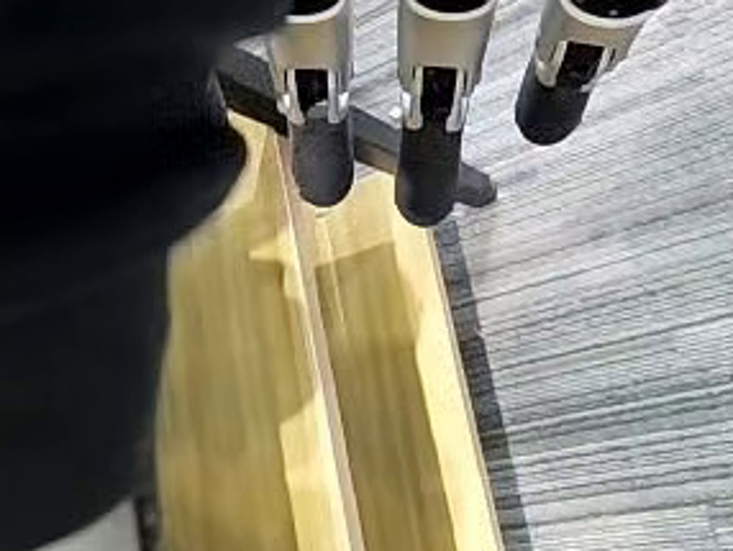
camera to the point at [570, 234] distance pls 62cm
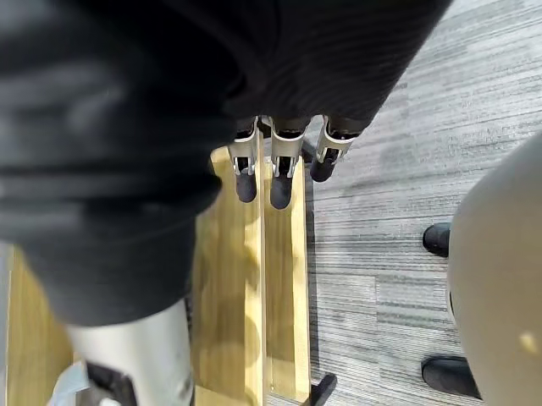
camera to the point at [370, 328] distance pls 56cm
